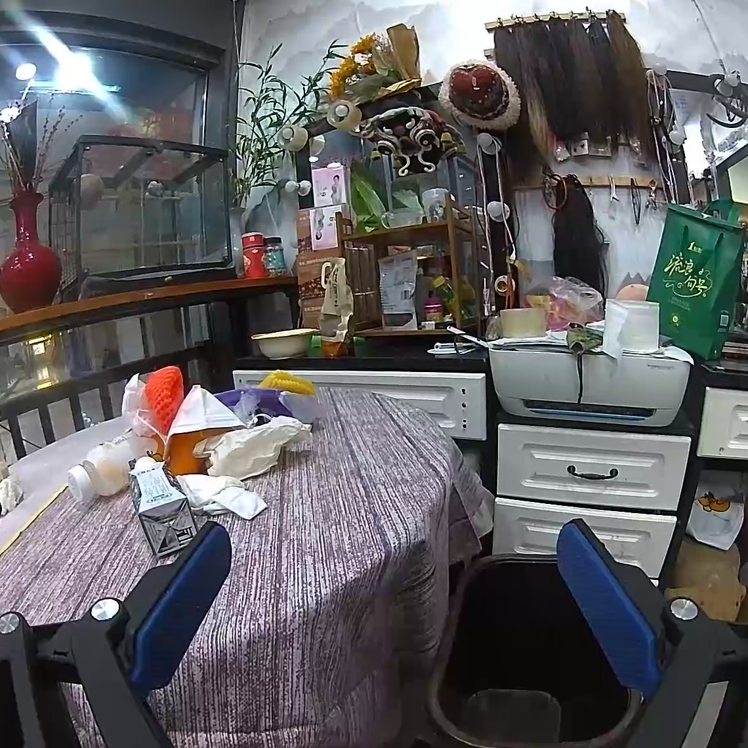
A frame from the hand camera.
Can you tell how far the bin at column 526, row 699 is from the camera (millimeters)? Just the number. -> 525
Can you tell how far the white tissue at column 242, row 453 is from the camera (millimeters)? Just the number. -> 418
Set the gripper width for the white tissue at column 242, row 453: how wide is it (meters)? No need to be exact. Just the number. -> 0.05
